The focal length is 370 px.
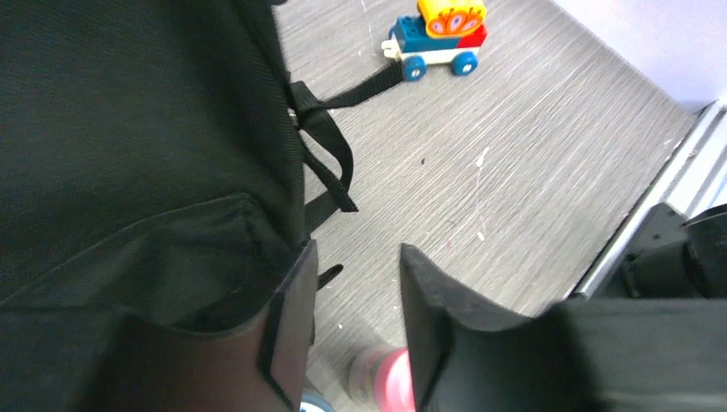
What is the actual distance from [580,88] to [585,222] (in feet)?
0.605

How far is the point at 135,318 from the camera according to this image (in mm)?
35

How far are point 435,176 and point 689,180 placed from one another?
0.317 metres

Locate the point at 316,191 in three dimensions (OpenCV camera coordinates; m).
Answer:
(-0.044, -0.014, 0.346)

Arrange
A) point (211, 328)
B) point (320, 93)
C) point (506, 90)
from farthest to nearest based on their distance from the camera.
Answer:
point (506, 90) → point (320, 93) → point (211, 328)

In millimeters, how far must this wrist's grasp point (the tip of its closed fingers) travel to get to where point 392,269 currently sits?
187

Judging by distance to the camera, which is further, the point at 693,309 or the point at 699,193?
the point at 699,193

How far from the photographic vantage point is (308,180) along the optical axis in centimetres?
35.0

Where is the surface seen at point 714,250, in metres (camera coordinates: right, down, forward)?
(0.251, 0.031, 0.262)

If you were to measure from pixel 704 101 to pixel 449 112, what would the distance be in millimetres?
371

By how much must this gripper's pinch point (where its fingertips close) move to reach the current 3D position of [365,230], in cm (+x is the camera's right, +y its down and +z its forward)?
(0.5, 0.3, 19.0)

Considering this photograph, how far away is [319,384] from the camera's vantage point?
0.938 ft

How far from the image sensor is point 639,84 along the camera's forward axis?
483 mm

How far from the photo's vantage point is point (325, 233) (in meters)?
0.332

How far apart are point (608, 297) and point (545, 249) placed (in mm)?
70

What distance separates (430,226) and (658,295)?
21.0 cm

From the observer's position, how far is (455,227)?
35.7 centimetres

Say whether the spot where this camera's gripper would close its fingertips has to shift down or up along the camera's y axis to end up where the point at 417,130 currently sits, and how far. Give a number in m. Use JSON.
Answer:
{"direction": "up", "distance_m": 0.099}

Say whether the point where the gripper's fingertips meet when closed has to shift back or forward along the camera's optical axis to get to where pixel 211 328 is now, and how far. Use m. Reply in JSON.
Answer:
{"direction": "back", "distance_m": 0.084}

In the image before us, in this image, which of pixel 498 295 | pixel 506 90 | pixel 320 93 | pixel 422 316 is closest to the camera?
pixel 422 316

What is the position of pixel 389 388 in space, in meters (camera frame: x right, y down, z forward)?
(0.013, 0.090, 0.183)

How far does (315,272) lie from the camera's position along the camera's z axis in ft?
0.461

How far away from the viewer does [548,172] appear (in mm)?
401

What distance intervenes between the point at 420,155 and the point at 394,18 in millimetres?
190

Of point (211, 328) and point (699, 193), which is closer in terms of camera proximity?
point (211, 328)

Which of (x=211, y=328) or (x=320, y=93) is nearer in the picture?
(x=211, y=328)

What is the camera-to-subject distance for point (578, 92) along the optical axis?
45.7 centimetres
